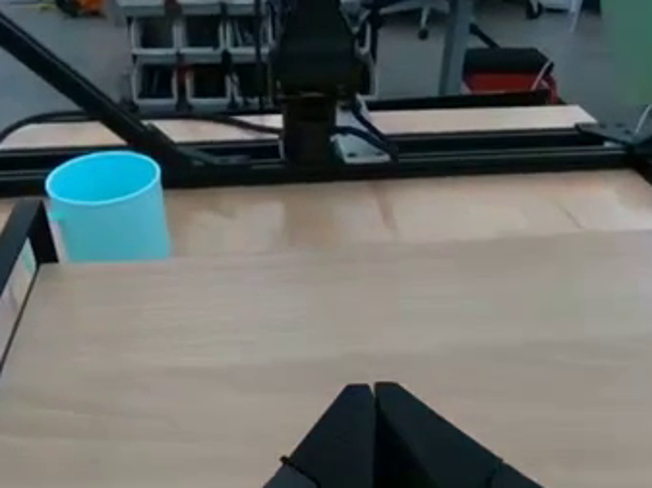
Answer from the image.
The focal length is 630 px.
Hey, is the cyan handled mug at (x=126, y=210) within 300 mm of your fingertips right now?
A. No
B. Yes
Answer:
A.
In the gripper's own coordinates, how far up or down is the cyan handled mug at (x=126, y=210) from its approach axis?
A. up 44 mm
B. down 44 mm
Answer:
B.
